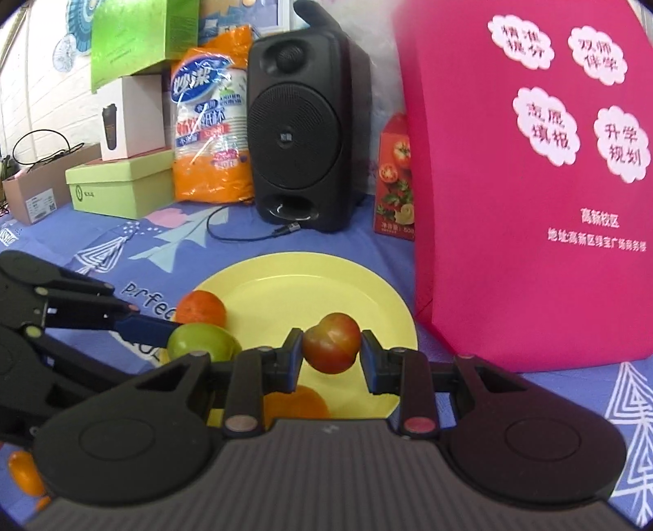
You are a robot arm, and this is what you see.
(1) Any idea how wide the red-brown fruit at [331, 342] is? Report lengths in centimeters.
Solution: 2.7 cm
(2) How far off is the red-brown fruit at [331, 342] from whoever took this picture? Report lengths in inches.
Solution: 4.9 in
